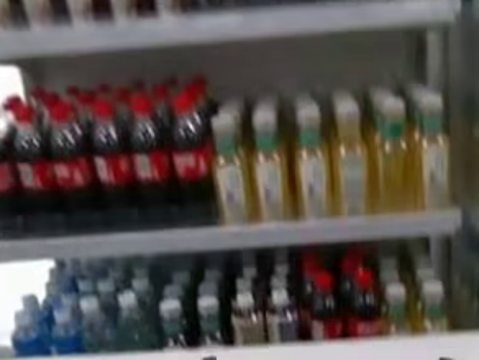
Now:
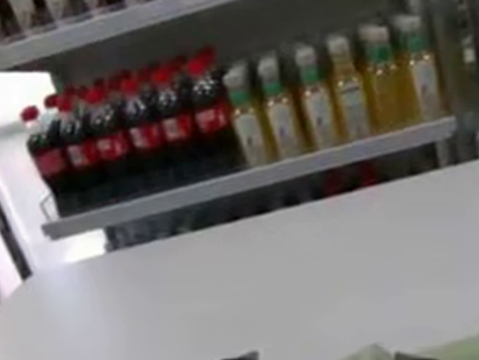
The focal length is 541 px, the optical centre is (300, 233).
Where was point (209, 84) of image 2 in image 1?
[194, 124]
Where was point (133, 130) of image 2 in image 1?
[99, 160]
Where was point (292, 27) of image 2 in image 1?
[299, 72]
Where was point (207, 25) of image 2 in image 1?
[206, 51]
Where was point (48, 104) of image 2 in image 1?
[7, 107]
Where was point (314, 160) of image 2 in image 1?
[299, 230]
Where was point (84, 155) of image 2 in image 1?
[37, 177]
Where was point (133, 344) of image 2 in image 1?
out of view
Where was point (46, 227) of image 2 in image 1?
out of view
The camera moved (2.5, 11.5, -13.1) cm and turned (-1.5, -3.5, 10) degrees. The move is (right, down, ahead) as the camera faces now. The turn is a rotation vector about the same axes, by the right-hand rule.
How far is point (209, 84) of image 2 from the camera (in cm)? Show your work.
Same point in image 1: (194, 124)
Lens distortion: small
Without the rotation = (194, 124) rotated by (1.5, 3.5, -10) degrees = (209, 128)
Disparity in y = 128 - 84 = 44 px
Pixels from centre = 128 - 233 = -105 px
Depth = (focal length * move down - pixels from centre * move ahead) / disparity = (541 * 11.5 - (-105) * (-13.1)) / 44 = (6221.5 - 1375.5) / 44 = 4846 / 44 = 110.1 cm
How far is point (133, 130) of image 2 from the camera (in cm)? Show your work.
Same point in image 1: (99, 160)
Lens distortion: small
Without the rotation = (99, 160) rotated by (1.5, 3.5, -10) degrees = (125, 180)
Disparity in y = 180 - 130 = 50 px
Pixels from centre = 180 - 233 = -53 px
Depth = (focal length * move down - pixels from centre * move ahead) / disparity = (541 * 11.5 - (-53) * (-13.1)) / 50 = (6221.5 - 694.3) / 50 = 5527.2 / 50 = 110.5 cm
